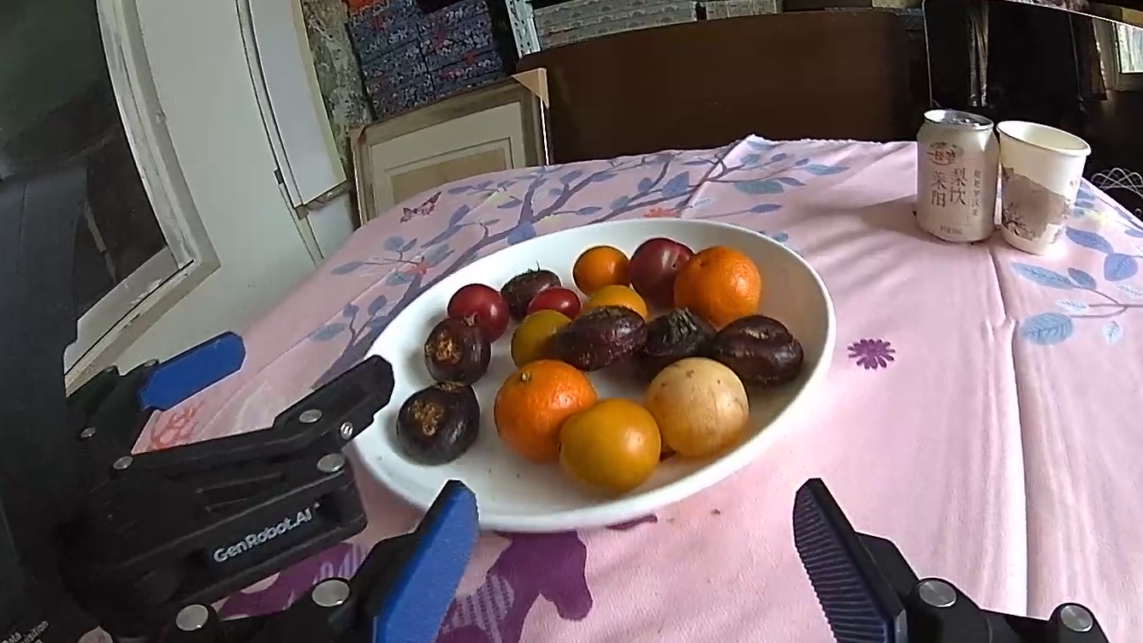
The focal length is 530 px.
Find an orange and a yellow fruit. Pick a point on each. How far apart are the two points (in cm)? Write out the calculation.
Orange: at (546, 390), depth: about 21.2 cm
Yellow fruit: at (612, 445), depth: about 18.8 cm
Gap across the image: about 3.3 cm
Depth gap = 21.2 - 18.8 = 2.4 cm
Distance = sqrt(gap across the image^2 + depth gap^2) = sqrt(3.3^2 + 2.4^2) = 4.1 cm
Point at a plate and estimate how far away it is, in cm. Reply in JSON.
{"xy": [522, 495], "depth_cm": 21.3}
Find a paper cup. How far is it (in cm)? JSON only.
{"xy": [1040, 159], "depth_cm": 25.3}
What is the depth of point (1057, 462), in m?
0.169
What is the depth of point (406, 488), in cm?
18.8
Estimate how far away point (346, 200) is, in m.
1.380
